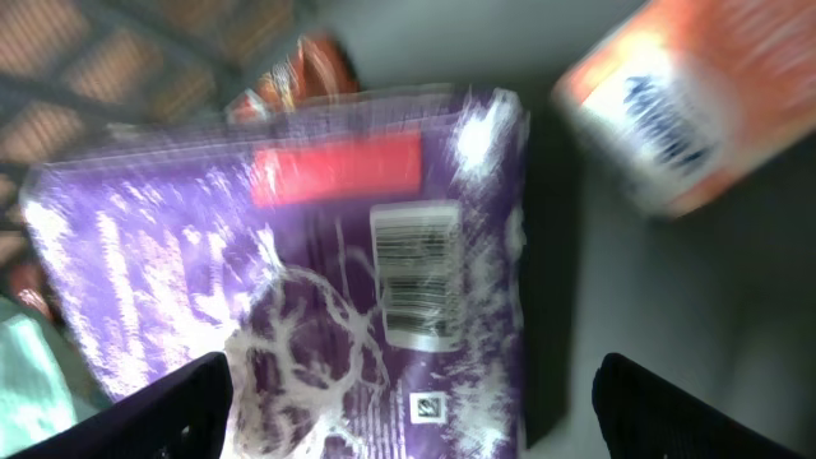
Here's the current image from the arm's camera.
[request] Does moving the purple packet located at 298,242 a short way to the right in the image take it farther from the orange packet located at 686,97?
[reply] No.
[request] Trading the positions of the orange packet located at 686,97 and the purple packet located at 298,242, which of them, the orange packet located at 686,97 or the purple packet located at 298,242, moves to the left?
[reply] The orange packet.
